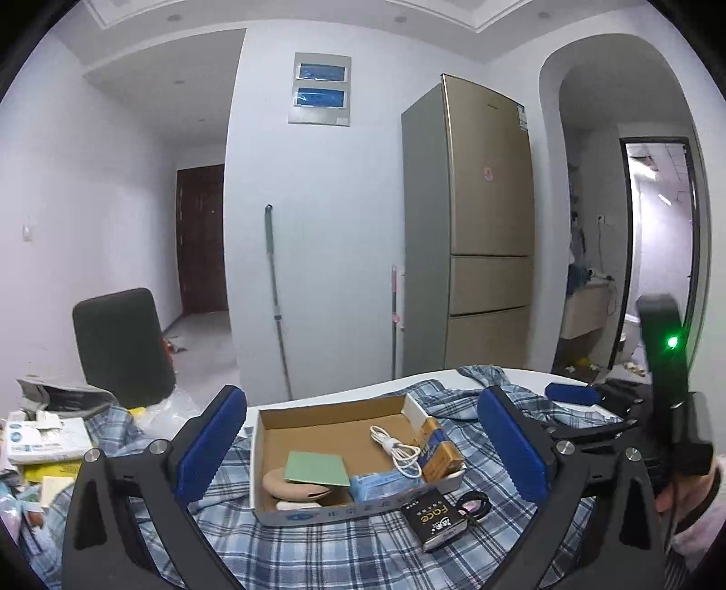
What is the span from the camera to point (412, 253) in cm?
142.4

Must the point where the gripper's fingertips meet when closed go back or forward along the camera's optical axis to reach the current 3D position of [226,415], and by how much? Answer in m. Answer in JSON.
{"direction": "back", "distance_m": 0.040}

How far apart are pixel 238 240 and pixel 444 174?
0.995m

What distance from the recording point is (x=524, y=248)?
115.8 centimetres

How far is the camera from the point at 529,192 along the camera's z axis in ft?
3.613

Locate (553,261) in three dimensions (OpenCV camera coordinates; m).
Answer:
(1.127, -0.268, 1.353)

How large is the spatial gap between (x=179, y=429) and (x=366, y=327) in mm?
1270

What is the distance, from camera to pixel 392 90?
4.167 feet

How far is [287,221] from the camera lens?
129.8 centimetres

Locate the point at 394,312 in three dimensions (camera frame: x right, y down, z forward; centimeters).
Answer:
(14.0, 2.6, 123.2)

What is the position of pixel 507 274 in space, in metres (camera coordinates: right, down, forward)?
(0.665, -0.148, 1.155)

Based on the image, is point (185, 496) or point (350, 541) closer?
point (185, 496)

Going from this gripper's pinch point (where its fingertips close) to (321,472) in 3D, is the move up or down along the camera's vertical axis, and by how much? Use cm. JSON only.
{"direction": "down", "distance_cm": 15.5}

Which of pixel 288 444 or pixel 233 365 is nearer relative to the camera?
pixel 288 444

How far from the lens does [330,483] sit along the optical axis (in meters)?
0.252

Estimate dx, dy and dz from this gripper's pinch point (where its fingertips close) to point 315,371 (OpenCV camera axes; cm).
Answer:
(-26.4, 32.2, 137.4)

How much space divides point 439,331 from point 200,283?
357.1cm

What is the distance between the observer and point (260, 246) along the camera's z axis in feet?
4.220

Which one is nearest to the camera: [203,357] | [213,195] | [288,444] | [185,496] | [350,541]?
[185,496]

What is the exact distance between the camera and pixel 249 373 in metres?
1.405

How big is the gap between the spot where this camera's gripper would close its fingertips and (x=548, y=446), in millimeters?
88

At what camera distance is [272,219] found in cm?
127.2

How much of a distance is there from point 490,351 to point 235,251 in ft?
4.345

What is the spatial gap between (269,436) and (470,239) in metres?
1.016

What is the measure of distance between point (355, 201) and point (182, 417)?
50.64 inches

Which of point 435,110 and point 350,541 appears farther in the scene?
point 435,110

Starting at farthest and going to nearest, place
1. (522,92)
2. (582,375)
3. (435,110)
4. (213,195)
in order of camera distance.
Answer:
(213,195)
(582,375)
(522,92)
(435,110)
